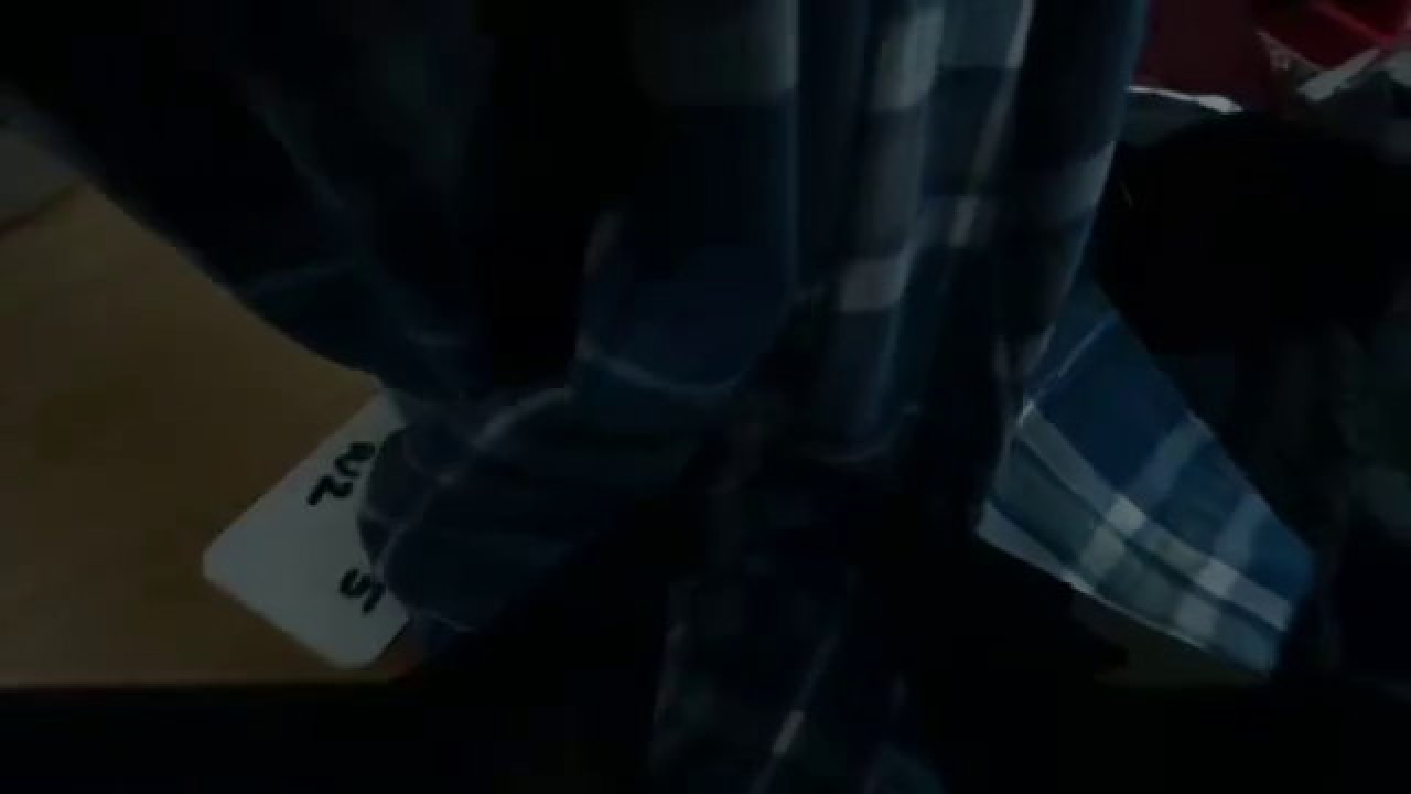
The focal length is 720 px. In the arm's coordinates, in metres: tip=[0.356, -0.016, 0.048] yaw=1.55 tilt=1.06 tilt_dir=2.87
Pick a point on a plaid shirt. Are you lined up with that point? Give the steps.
Plaid shirt: pixel (770, 442)
Going straight down, the gripper lands at: (776, 528)
Offset right in the picture ≈ -0.006 m
Offset up in the picture ≈ 0.007 m
Picture right, in the arm's axes = (cos(yaw), sin(yaw)) = (cos(1.55), sin(1.55)) = (0.021, 1.000)
Picture up, in the arm's axes = (-sin(yaw), cos(yaw)) = (-1.000, 0.021)
Move = offset right × picture right + offset up × picture up = -0.006 × (0.021, 1.000) + 0.007 × (-1.000, 0.021) = (-0.007, -0.006) m
Goal = tip + move = (0.356, -0.016) + (-0.007, -0.006) = (0.349, -0.022) m
Length of the move = √((-0.007)² + (-0.006)²) = 0.009 m
Lined up (within 0.02 m)? 0.009 < 0.02, so yes
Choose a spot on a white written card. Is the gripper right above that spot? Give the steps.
White written card: pixel (309, 550)
Going straight down, the gripper lands at: (776, 528)
Offset right in the picture ≈ -0.067 m
Offset up in the picture ≈ 0.005 m, after correcting for the viewing angle (in raw pixels, the point is below the landing spot)
Picture right, in the arm's axes = (cos(yaw), sin(yaw)) = (cos(1.55), sin(1.55)) = (0.021, 1.000)
Picture up, in the arm's axes = (-sin(yaw), cos(yaw)) = (-1.000, 0.021)
Move = offset right × picture right + offset up × picture up = -0.067 × (0.021, 1.000) + 0.005 × (-1.000, 0.021) = (-0.006, -0.067) m
Goal = tip + move = (0.356, -0.016) + (-0.006, -0.067) = (0.350, -0.083) m
Length of the move = √((-0.006)² + (-0.067)²) = 0.067 m
Lined up (within 0.02 m)? 0.067 ≥ 0.02, so no
